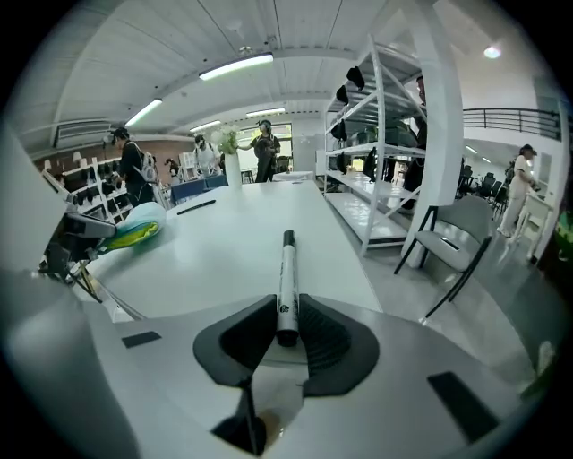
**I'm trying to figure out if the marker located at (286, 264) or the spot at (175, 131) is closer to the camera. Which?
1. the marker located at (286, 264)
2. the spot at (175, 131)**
1

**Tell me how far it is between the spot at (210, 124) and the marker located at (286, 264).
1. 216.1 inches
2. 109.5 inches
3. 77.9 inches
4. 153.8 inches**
1

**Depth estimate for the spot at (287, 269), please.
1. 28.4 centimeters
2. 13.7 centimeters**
2

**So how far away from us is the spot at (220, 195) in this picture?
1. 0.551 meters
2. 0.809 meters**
1

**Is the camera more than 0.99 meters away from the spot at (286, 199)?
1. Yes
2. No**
2

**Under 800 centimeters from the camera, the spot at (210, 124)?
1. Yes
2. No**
1

